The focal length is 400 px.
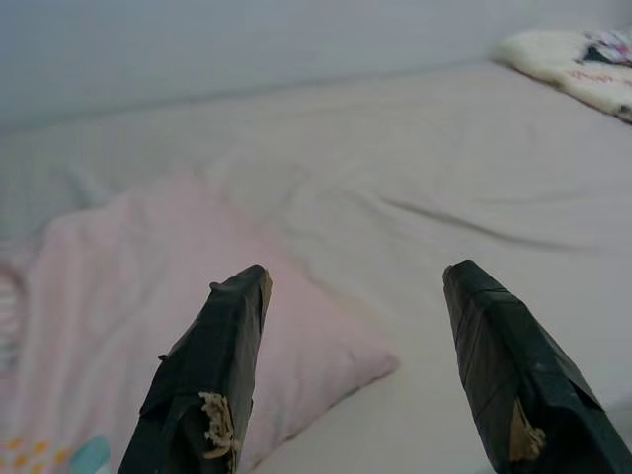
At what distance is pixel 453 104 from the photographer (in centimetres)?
88.5

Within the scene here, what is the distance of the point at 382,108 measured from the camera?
86.7 cm

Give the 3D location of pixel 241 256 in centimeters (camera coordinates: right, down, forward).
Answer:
(-7.6, 2.6, 39.4)

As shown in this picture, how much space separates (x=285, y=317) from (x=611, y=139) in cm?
82.0

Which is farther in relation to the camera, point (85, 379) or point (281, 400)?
point (281, 400)

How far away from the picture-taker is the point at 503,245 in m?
0.568

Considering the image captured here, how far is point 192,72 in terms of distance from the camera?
84.2 centimetres

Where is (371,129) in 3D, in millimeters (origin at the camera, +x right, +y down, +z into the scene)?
(109, -203, 807)

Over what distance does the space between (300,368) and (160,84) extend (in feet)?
2.390

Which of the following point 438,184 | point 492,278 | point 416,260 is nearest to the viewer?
point 492,278

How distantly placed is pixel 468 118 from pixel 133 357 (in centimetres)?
78.9

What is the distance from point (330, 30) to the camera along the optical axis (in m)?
0.883

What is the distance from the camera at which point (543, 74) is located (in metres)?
0.977

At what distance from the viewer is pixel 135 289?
0.332m

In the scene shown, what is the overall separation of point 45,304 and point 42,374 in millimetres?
57

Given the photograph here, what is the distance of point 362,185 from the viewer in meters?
0.662

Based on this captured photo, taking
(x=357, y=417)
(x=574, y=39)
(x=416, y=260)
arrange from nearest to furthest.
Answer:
(x=357, y=417) → (x=416, y=260) → (x=574, y=39)

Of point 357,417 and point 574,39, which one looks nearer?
point 357,417

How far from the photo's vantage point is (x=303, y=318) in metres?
0.366

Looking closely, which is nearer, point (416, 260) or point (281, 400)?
point (281, 400)

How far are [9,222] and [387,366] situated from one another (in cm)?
57.8

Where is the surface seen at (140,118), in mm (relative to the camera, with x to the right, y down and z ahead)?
(-372, -234, 829)

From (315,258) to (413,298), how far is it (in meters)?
0.137
